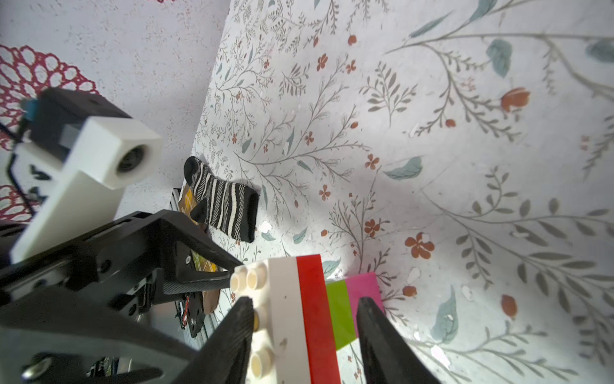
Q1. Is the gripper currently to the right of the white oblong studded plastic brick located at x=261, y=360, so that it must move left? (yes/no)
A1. yes

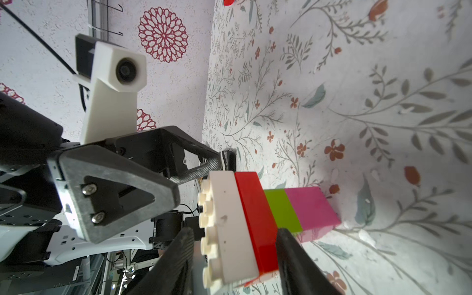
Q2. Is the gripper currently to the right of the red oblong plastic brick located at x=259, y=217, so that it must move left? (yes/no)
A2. no

